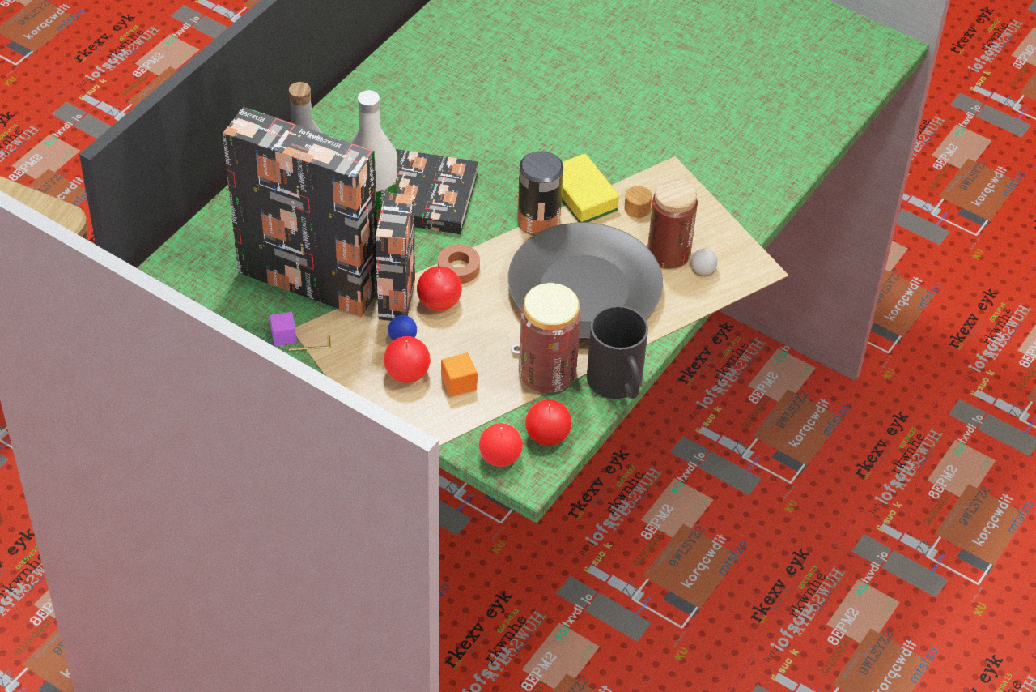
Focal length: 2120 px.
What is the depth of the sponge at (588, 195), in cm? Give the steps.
Physical size ~ 10.5 cm
Opposite edges: (563, 164), (604, 215)
Size in pixels = sqrt((604 - 563)**2 + (215 - 164)**2) = 65 px
Distance = focal length * physical size / size in pixels = 2120 * 10.5 / 65 = 342.5 cm
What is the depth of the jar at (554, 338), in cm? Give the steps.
Physical size ~ 8.1 cm
Opposite edges: (519, 335), (578, 340)
Size in pixels = sqrt((578 - 519)**2 + (340 - 335)**2) = 59 px
Distance = focal length * physical size / size in pixels = 2120 * 8.1 / 59 = 291.1 cm
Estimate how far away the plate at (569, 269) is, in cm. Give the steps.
Physical size ~ 22.6 cm
Opposite edges: (520, 246), (653, 308)
Size in pixels = sqrt((653 - 520)**2 + (308 - 246)**2) = 147 px
Distance = focal length * physical size / size in pixels = 2120 * 22.6 / 147 = 325.9 cm
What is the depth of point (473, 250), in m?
3.17
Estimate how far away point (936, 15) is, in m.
3.48
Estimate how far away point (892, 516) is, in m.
3.99
